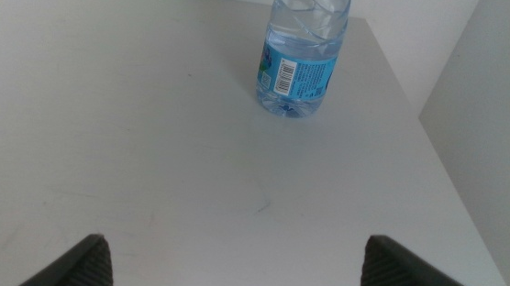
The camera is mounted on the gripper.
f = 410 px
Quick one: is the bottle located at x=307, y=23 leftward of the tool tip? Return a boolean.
False
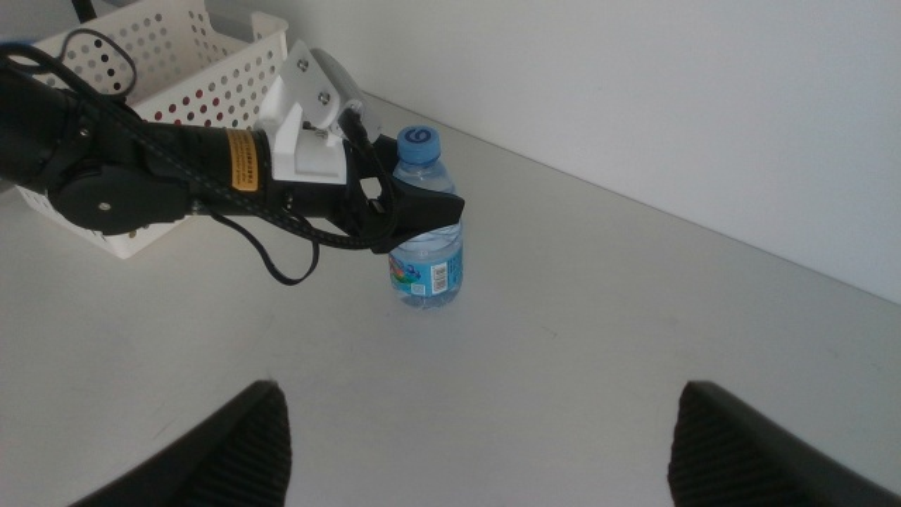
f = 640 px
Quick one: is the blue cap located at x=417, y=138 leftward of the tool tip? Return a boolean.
True
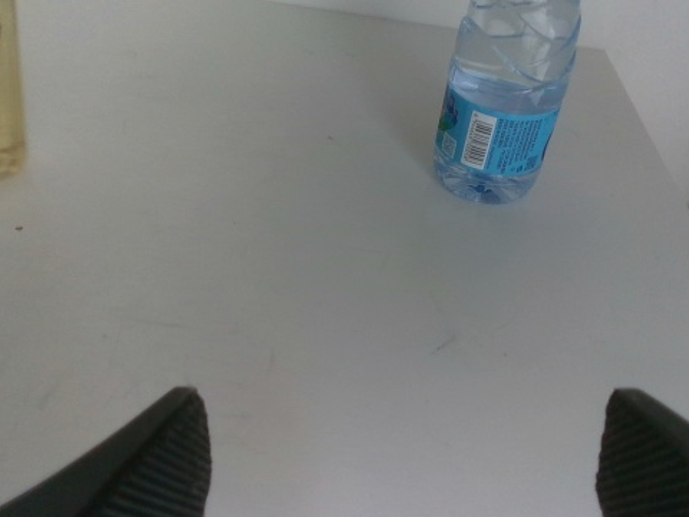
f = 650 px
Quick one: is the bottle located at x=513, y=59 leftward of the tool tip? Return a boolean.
False
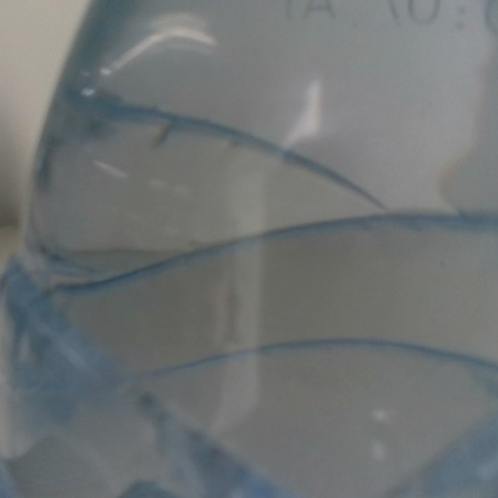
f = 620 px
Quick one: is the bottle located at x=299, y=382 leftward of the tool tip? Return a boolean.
False
